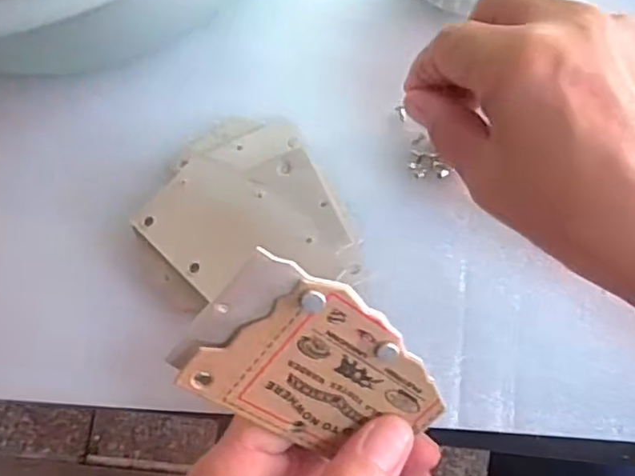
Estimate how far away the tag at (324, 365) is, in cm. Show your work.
Edges: (206, 306), (427, 428)
Physical size: about 8.1 cm
Size in pixels = sqrt((427 - 206)^2 + (428 - 306)^2) = 252 px
Focal length: about 610 px
Depth = focal length * physical size / size in pixels = 610 * 8.1 / 252 = 19.6 cm
